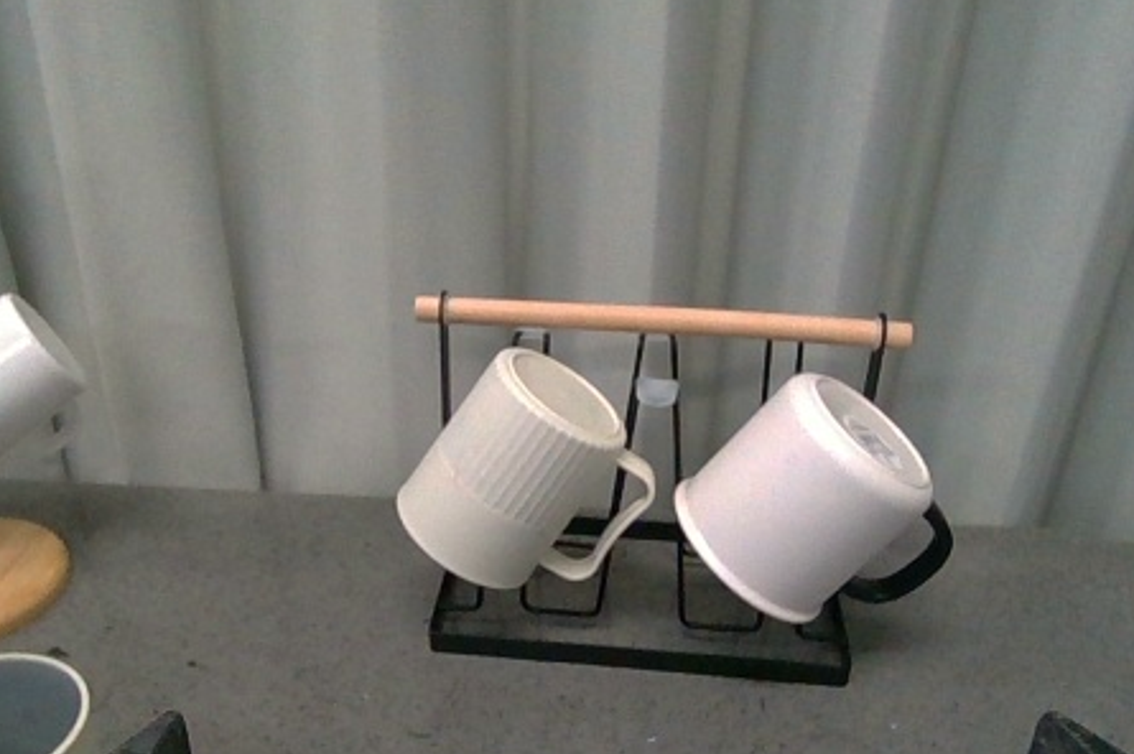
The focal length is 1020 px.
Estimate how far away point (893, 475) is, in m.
0.448
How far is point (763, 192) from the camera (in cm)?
62.0
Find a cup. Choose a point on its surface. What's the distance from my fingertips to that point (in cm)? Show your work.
Where the fingertips would meet: pixel (586, 739), depth ≈ 10.0 cm
Cup: pixel (531, 441), depth ≈ 46.8 cm
Forward = object depth - fingertip depth = 46.8 - 10.0 = 36.8 cm
Right of the fingertips ≈ 0.3 cm
Down from the fingertips ≈ -5.4 cm
Total distance = √(forward² + right² + down²) = √(36.8² + 0.3² + (-5.4)²) = 37.2 cm
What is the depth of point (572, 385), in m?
0.507
